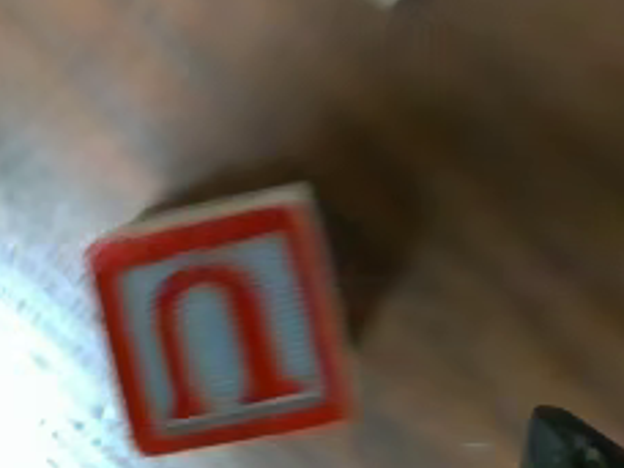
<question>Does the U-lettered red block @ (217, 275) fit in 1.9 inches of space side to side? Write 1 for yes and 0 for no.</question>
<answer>1</answer>
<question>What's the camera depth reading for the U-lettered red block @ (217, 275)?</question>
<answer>About 4.5 inches</answer>
